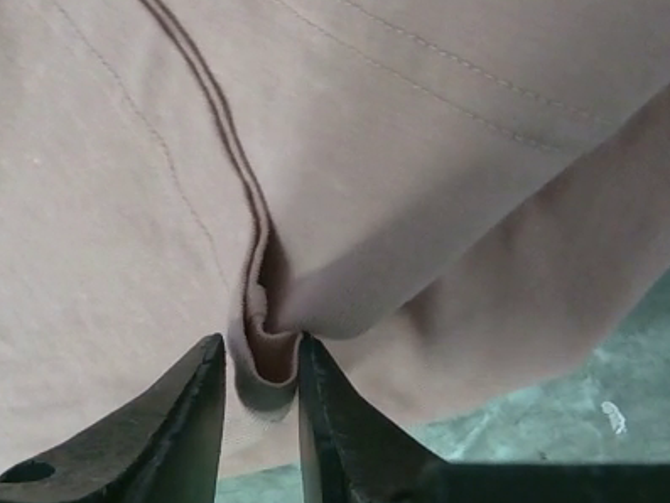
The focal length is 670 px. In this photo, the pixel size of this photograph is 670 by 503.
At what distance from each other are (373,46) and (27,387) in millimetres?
168

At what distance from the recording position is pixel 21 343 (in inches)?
8.38

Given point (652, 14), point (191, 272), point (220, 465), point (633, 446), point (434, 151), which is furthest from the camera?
point (220, 465)

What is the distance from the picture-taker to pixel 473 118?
0.415 feet

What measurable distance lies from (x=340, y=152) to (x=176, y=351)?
0.271ft

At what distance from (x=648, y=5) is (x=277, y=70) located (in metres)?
0.070

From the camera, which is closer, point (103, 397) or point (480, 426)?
point (480, 426)

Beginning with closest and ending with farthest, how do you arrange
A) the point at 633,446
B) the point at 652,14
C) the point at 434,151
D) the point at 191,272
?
the point at 652,14, the point at 434,151, the point at 633,446, the point at 191,272

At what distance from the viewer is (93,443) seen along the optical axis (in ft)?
0.279

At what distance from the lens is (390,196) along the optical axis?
0.137 m

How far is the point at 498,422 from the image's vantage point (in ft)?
0.538

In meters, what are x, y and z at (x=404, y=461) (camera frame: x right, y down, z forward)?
(0.008, 0.025, 0.080)

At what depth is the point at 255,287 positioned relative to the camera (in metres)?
0.155

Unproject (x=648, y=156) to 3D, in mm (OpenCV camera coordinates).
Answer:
(57, -17, 125)

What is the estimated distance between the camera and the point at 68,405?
0.217 meters

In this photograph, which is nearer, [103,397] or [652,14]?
[652,14]

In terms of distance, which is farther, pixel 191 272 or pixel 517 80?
pixel 191 272

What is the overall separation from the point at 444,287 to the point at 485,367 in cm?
2.1

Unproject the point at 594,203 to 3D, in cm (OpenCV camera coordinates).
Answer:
(5.0, -0.9, 13.2)

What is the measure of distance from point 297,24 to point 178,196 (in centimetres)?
5.5

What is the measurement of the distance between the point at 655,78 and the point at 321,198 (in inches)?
2.60

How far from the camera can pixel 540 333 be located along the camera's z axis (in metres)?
0.145

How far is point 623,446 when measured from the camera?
0.153 meters
